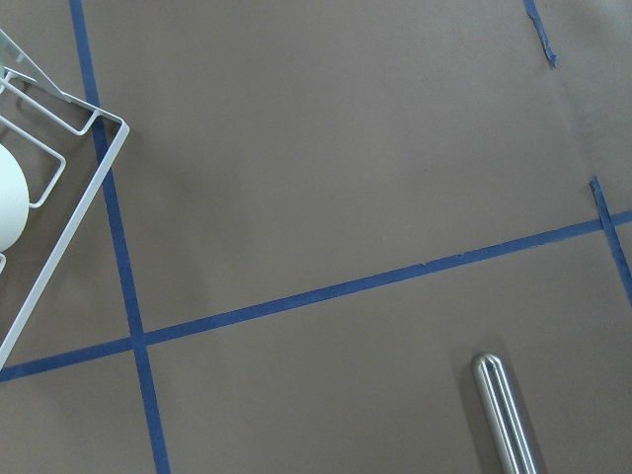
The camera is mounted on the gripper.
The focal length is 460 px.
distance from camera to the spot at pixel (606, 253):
15.3 inches.
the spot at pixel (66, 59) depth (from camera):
15.3 inches.
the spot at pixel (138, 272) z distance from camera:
14.3 inches.
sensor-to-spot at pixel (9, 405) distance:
13.4 inches.
